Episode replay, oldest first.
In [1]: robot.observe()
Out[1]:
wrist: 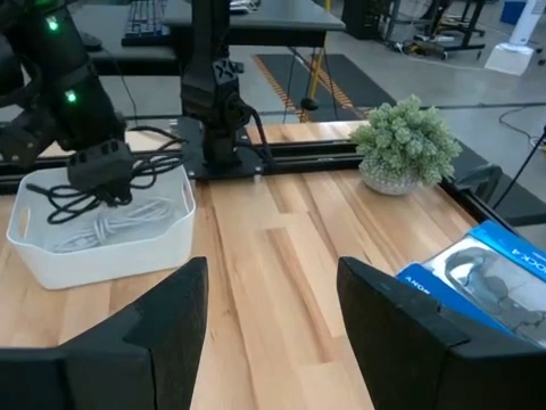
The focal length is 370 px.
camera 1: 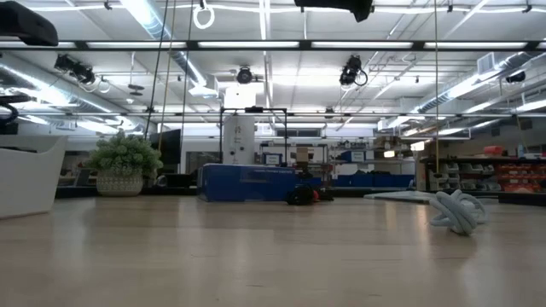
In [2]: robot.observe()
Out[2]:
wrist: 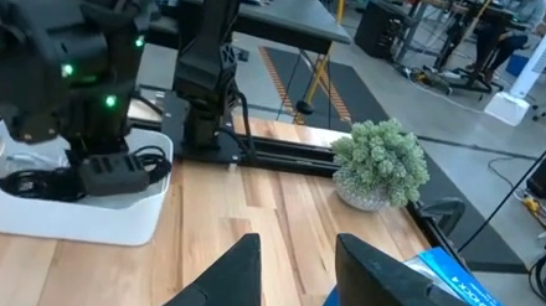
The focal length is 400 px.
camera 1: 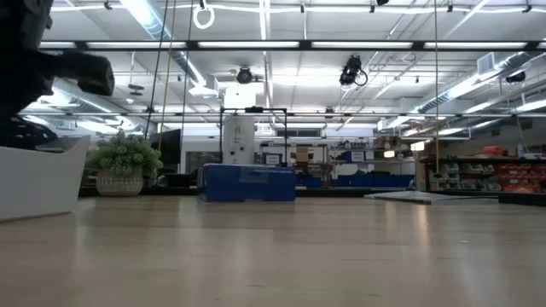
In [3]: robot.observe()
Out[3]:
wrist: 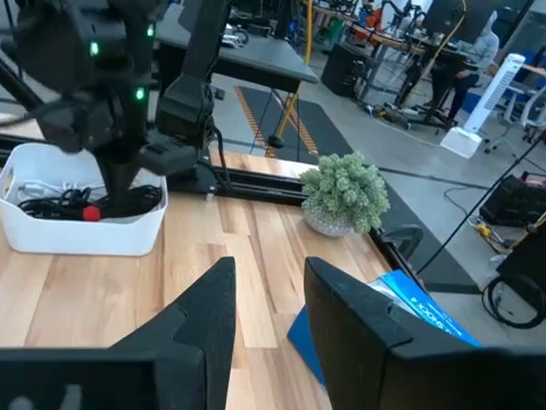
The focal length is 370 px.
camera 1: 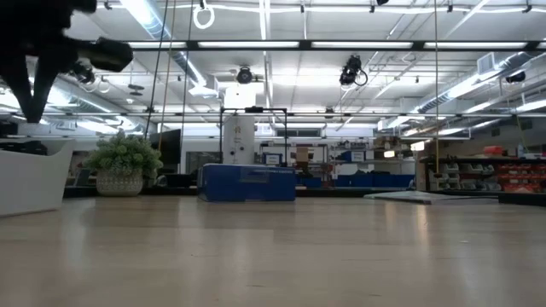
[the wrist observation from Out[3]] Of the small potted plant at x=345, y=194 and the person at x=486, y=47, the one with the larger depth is the person.
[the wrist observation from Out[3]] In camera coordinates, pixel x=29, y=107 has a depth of 49.8 cm.
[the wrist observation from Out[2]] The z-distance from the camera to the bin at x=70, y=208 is 41.1 cm.
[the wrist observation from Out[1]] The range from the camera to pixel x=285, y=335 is 39.1 cm.
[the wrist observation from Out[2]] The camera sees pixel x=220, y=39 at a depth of 56.0 cm.
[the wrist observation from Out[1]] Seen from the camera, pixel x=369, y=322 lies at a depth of 8.7 cm.
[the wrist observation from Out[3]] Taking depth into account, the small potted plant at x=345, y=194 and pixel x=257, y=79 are 56.3 cm apart.
